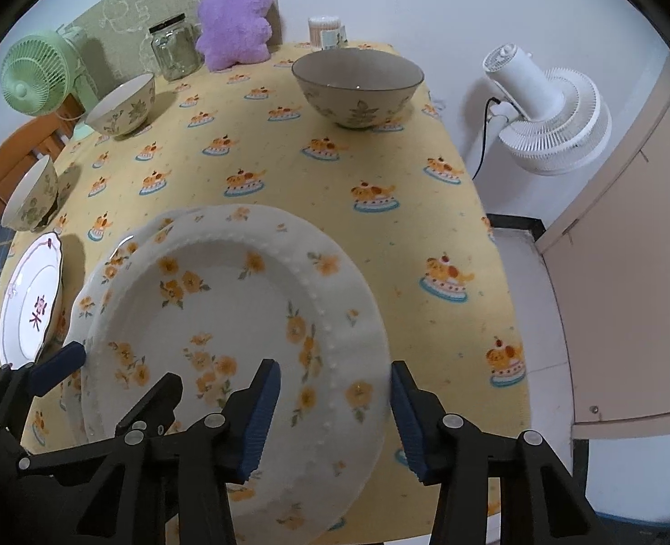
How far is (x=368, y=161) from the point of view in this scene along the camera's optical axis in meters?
0.245

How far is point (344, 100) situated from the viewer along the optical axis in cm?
20.4

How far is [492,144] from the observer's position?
49.8 centimetres

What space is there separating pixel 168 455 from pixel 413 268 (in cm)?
18.2

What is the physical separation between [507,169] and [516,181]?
0.084m

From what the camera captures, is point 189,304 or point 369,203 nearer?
point 189,304

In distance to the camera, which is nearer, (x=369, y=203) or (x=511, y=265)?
(x=369, y=203)

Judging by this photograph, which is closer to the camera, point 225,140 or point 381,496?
point 381,496

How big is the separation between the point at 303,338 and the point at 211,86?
0.435m

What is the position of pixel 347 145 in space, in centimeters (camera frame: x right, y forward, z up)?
(1.3, 25.7, 12.6)

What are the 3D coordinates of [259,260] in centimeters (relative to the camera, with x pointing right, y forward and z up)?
(-4.0, 14.4, 0.7)

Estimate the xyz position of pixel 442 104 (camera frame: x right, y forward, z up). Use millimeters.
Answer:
(267, 575, 427)

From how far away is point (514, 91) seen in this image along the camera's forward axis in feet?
1.164

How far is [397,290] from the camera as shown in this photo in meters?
0.188

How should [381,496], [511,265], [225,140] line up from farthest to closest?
1. [511,265]
2. [225,140]
3. [381,496]

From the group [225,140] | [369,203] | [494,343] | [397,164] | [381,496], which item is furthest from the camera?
[225,140]

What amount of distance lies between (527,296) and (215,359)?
3.855 feet

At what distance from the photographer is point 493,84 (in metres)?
0.493

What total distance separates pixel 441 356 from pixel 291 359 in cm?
9.8

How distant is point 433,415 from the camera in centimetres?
7.7

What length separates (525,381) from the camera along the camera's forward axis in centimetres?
15.6

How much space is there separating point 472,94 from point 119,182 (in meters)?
0.746

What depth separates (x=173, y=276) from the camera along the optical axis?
0.153 meters
